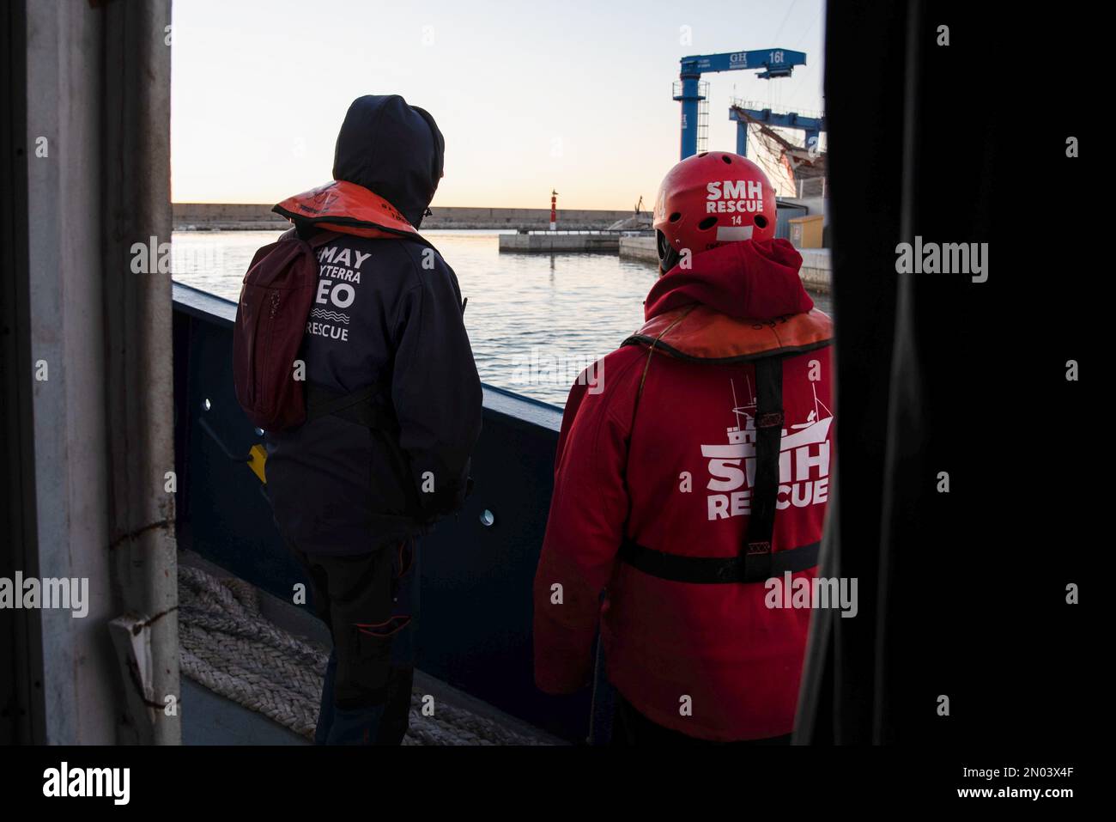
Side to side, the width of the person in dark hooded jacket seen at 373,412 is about 1.7 ft.
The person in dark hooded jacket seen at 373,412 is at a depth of 11.2 ft.
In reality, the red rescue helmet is 0.7 ft wide.
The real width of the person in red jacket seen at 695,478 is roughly 1.8 ft.
